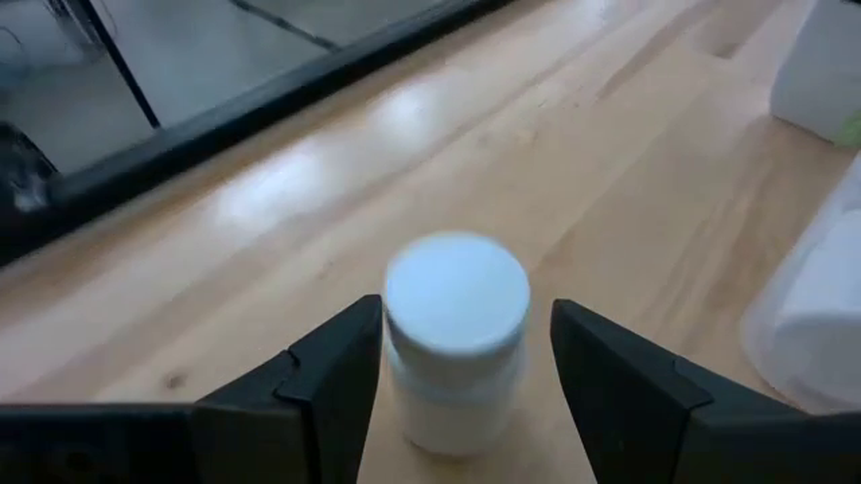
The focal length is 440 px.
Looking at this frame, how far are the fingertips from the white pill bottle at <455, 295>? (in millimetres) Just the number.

8

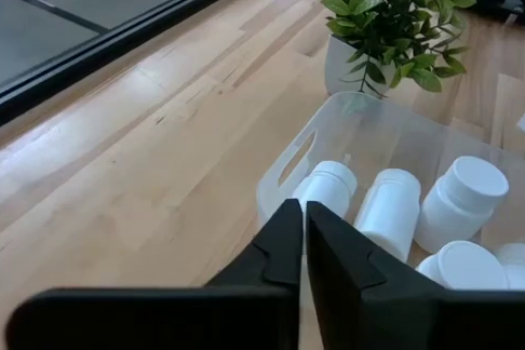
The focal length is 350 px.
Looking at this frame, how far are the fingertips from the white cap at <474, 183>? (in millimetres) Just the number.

168

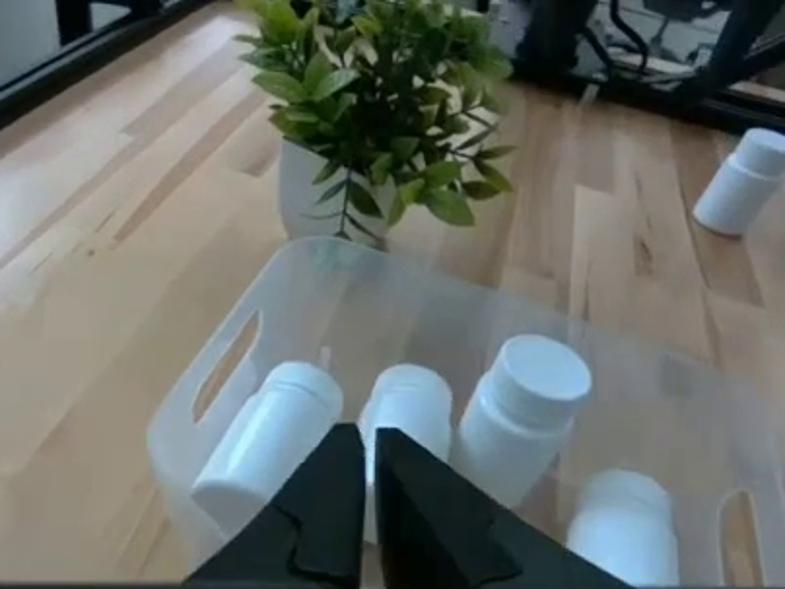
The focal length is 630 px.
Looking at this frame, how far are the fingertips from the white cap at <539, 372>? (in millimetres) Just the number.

157

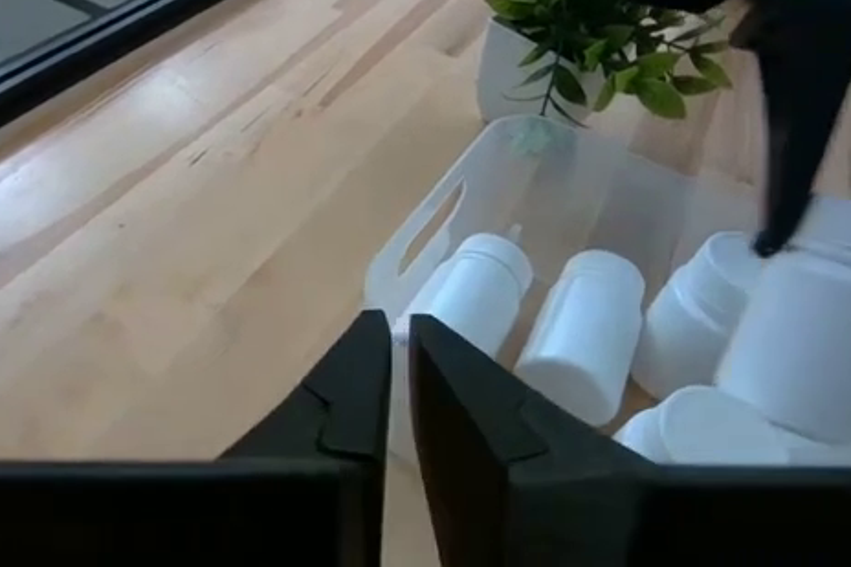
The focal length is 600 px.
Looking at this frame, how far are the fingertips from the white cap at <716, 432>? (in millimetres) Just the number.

133

